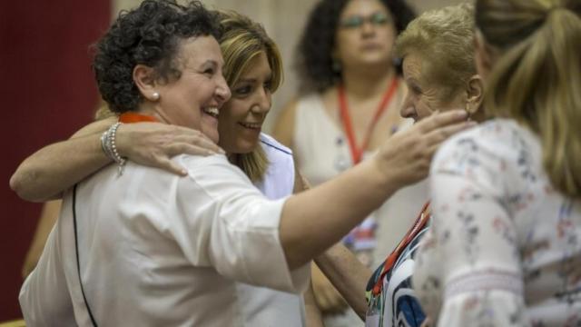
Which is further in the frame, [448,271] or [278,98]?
[278,98]

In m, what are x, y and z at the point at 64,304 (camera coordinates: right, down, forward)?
(-0.54, 0.33, 4.46)

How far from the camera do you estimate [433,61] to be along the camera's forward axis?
4.34 metres

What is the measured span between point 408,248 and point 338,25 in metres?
4.77

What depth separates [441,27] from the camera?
170 inches

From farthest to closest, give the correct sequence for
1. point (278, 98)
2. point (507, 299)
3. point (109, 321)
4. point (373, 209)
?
point (278, 98) → point (109, 321) → point (373, 209) → point (507, 299)

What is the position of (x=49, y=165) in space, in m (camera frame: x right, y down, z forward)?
(-0.54, 0.01, 4.25)

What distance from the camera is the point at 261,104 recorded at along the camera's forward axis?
4872 mm

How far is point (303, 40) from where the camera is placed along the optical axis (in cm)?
920

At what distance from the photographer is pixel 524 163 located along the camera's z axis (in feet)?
10.00

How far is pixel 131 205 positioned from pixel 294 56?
562 cm

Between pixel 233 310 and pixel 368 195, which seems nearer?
pixel 368 195

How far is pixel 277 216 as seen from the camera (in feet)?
11.5

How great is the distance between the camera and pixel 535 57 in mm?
3047

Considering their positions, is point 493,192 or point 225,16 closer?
point 493,192

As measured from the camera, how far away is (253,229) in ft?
11.5

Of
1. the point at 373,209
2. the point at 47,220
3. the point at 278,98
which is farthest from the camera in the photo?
the point at 278,98

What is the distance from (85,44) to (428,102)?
16.5 feet

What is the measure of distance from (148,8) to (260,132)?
2.68ft

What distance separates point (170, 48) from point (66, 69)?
5223mm

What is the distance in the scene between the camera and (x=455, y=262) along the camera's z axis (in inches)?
118

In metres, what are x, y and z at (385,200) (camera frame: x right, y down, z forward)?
(0.17, 0.07, 3.45)

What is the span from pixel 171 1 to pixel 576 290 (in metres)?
1.55
